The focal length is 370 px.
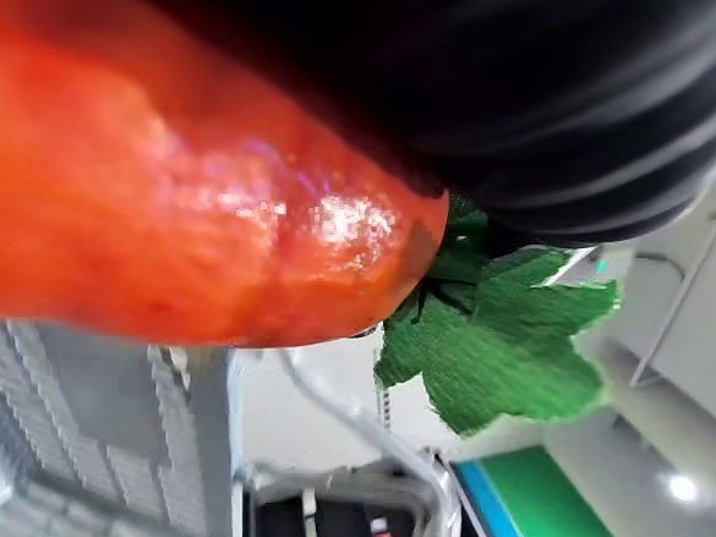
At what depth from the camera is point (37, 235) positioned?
78 millimetres

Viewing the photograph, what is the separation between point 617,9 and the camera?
0.078 meters

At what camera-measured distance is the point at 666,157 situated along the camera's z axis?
0.100 meters

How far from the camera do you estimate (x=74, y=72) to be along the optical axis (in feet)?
0.247

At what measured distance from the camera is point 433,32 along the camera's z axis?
9.3 centimetres

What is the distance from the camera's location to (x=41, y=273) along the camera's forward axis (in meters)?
0.083

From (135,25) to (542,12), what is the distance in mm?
87

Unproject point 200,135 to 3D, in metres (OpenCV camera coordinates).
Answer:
(-0.036, -0.031, 0.088)

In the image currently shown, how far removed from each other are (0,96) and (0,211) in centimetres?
2.1

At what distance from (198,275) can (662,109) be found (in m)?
0.121

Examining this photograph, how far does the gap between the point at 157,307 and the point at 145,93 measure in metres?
0.048

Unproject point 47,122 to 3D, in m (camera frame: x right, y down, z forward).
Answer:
(-0.059, -0.027, 0.073)

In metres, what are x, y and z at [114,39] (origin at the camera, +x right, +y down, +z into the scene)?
(-0.050, -0.047, 0.080)

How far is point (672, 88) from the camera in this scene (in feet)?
0.290

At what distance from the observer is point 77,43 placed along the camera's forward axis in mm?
76

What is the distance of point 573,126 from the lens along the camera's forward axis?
0.318ft

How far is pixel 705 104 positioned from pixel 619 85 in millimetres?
26

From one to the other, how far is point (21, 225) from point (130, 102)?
0.033 metres
